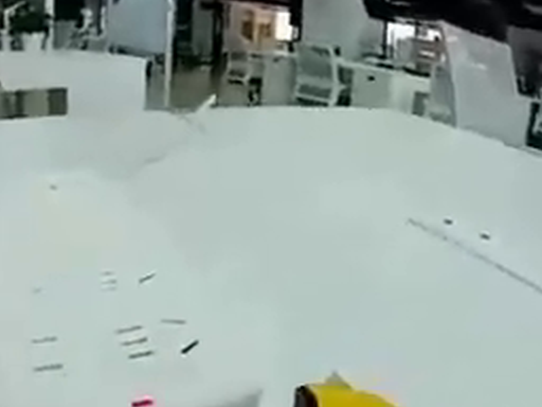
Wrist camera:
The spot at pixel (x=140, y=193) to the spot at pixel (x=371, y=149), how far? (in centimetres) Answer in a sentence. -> The 3D distance between the spot at pixel (x=140, y=193) and the spot at pixel (x=371, y=149) comes to 35.0cm.
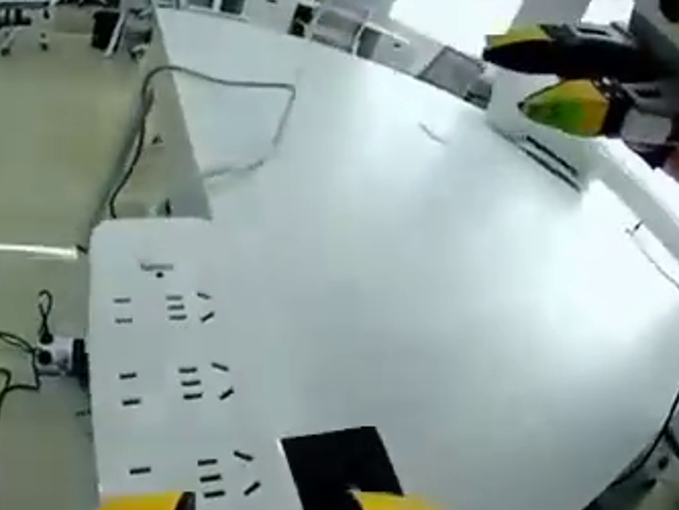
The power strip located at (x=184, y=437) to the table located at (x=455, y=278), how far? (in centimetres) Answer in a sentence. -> The 3D distance between the power strip located at (x=184, y=437) and the table located at (x=455, y=278) comes to 27.1cm.
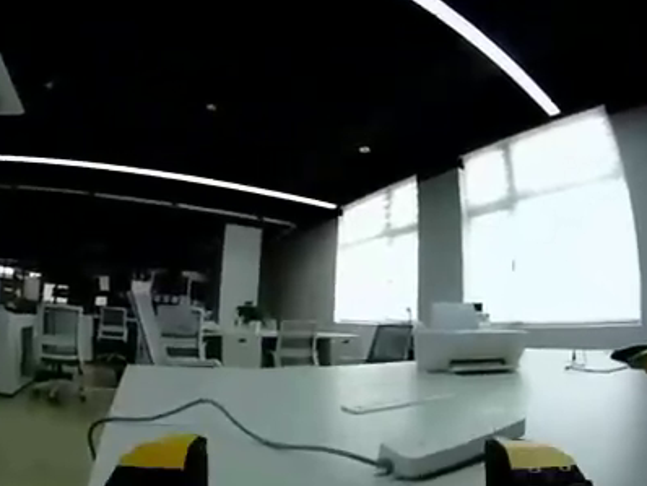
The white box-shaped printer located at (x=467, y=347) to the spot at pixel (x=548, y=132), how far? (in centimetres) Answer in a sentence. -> The 3D distance between the white box-shaped printer located at (x=467, y=347) and the spot at pixel (x=548, y=132) comes to 256.4cm.
